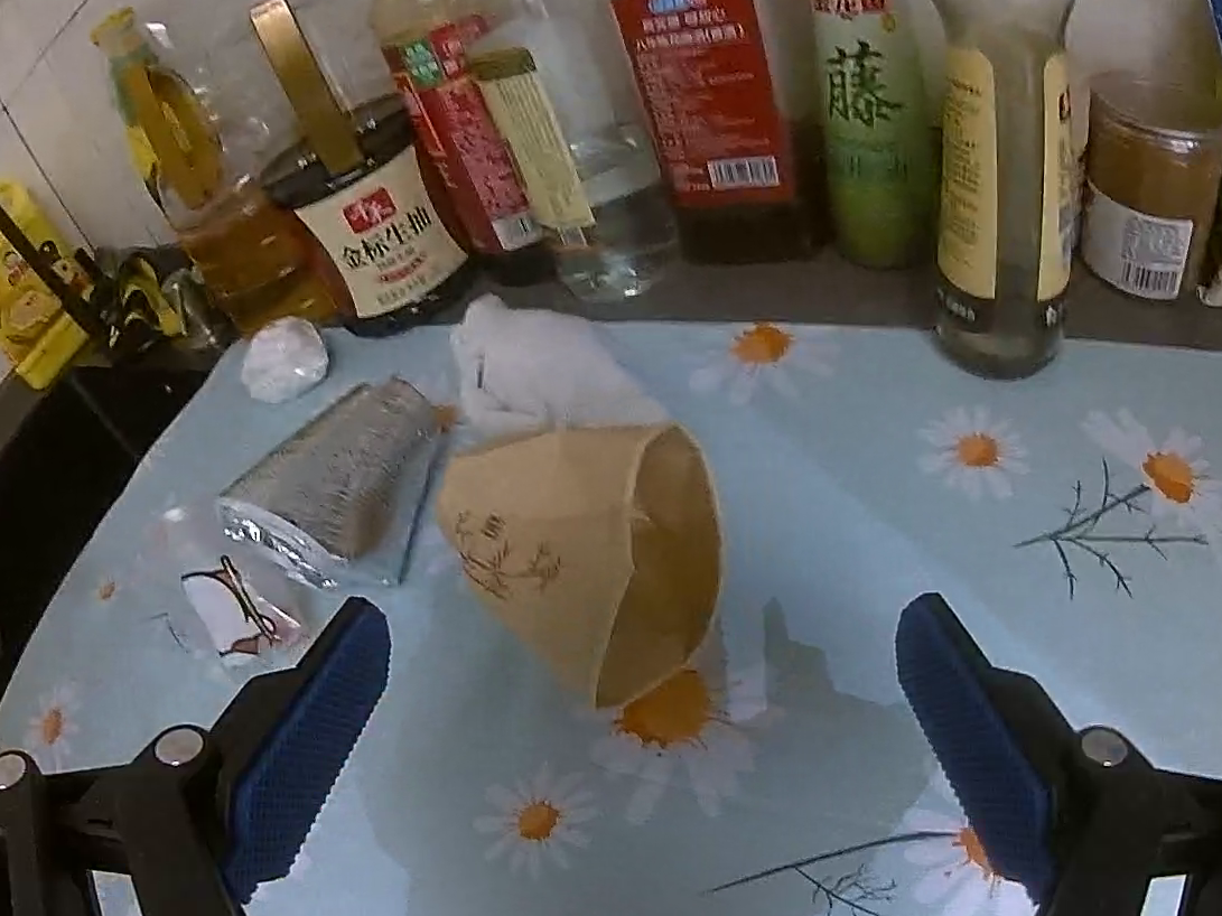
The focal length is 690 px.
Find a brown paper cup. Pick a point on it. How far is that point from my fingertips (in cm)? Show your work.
Where the fingertips would meet: at (641, 615), depth ~ 12.9 cm
Brown paper cup: at (586, 538), depth ~ 17.3 cm
Ahead = object depth - fingertip depth = 17.3 - 12.9 = 4.4 cm
Right of the fingertips ~ -1.4 cm
Down from the fingertips ~ -0.8 cm
Total distance = sqrt(ahead**2 + right**2 + down**2) = sqrt(4.4**2 + (-1.4)**2 + (-0.8)**2) = 4.7 cm
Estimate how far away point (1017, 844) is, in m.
0.061
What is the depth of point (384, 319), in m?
0.363
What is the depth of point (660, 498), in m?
0.178
